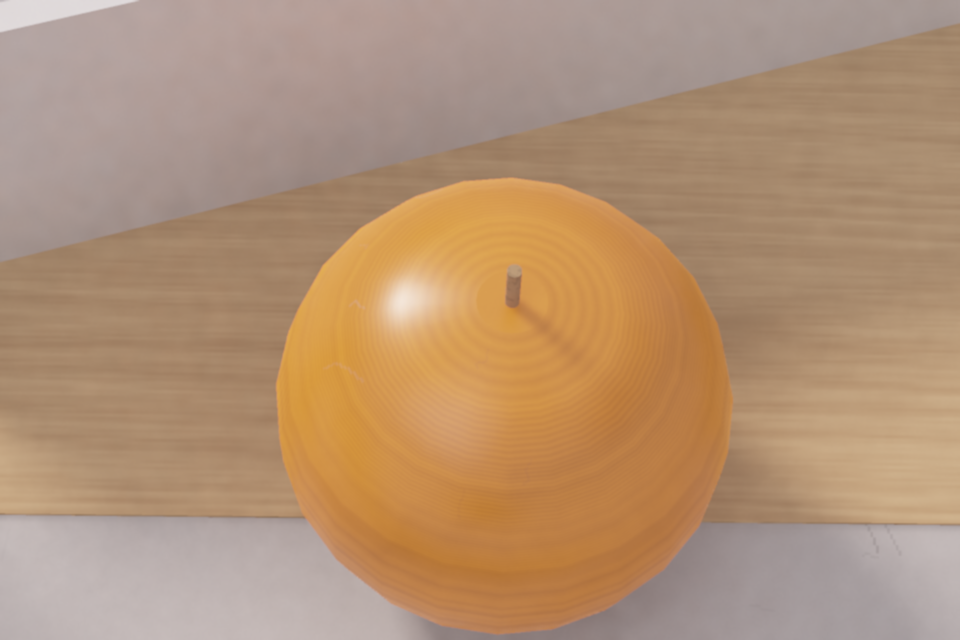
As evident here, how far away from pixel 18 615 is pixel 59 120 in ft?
0.322

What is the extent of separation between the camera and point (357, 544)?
318mm

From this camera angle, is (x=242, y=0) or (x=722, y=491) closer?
(x=242, y=0)

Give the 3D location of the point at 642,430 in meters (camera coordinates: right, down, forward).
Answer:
(0.027, 0.019, 0.307)

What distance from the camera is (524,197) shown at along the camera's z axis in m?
0.325

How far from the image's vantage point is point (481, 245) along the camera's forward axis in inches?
12.38

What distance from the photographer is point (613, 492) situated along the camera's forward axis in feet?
1.004

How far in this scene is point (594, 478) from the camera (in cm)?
30.4

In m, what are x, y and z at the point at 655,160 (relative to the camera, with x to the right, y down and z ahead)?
(0.040, -0.036, 0.416)

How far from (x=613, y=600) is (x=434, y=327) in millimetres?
61

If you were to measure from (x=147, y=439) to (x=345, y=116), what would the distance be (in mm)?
80

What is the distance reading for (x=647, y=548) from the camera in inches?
12.51

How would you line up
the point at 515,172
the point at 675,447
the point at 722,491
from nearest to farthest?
1. the point at 675,447
2. the point at 722,491
3. the point at 515,172

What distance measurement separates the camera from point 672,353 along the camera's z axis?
31.3 cm

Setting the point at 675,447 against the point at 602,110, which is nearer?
the point at 675,447

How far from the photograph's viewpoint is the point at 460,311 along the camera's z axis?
307 millimetres

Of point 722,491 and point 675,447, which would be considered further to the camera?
point 722,491

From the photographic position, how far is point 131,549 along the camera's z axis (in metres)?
0.368

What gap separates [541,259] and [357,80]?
3.46 inches

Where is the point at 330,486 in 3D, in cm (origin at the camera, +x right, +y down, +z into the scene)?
(-2.6, 2.9, 31.6)

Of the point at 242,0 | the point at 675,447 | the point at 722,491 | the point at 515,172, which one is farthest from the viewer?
the point at 515,172

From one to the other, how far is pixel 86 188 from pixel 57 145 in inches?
0.69

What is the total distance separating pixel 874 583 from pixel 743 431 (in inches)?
1.62
